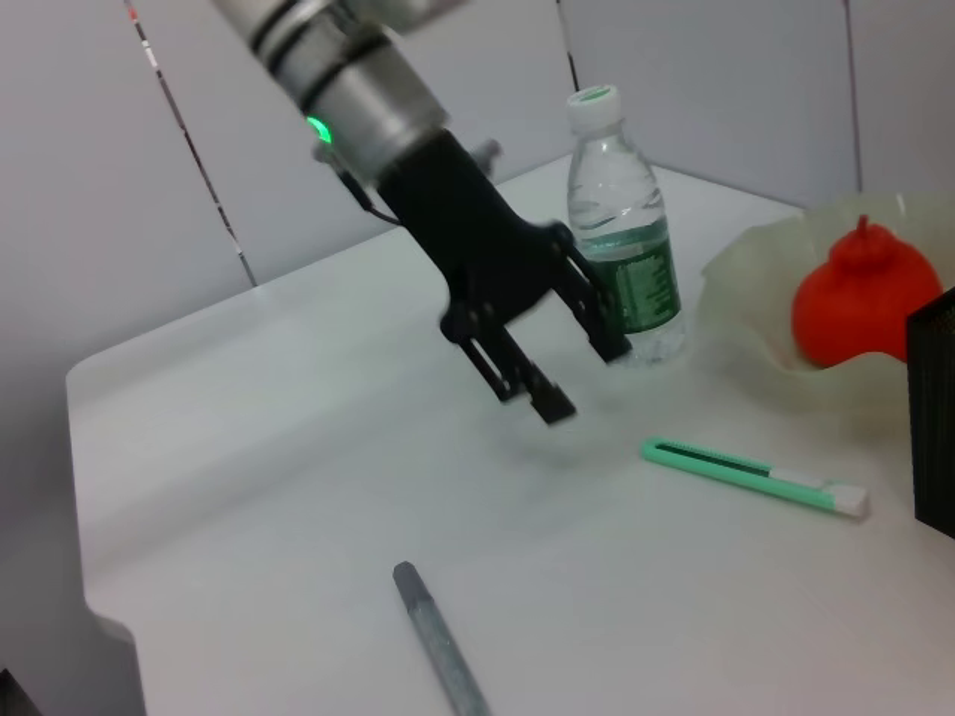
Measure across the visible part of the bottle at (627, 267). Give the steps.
Physical size: about 18.3 cm
Edge pixels: (592, 89), (647, 364)
Apparent size = sqrt((647 - 592)^2 + (364 - 89)^2) = 280 px
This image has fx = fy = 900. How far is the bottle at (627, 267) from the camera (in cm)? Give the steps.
Depth = focal length * physical size / apparent size = 900 * 18.3 / 280 = 58.8 cm
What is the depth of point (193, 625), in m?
0.496
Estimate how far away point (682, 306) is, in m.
0.656
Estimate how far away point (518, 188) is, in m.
0.959
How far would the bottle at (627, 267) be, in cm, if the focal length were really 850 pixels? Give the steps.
Depth = focal length * physical size / apparent size = 850 * 18.3 / 280 = 55.6 cm
